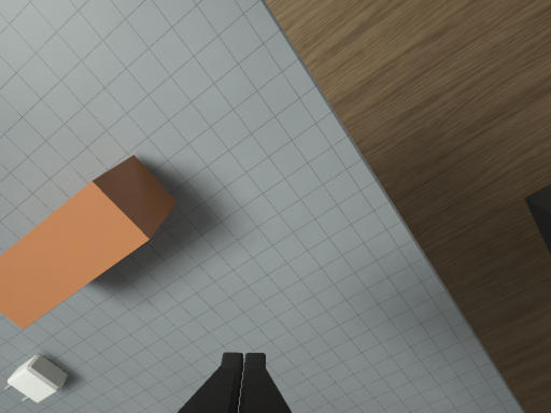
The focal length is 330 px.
Identify the one closer to the camera: the plug at (38,379) or the block at (81,240). -> the block
From this vantage point, how far off is the spot at (309,408)? -> 32 cm
How far off is the spot at (508,355) from whoever took this picture? -> 156 cm
Which lies at a shorter distance from the camera: the spot at (195,156) or the spot at (146,266)? -> the spot at (195,156)
What depth does the camera see the spot at (121,381) at? -> 31 cm
Using depth, how far is the block at (81,240) from the plug at (38,379)? -> 19 cm
Tell me how far into the scene the spot at (167,319) sits, measured from the camera. -> 28 cm
Camera distance of the spot at (397,374)? -> 30 cm
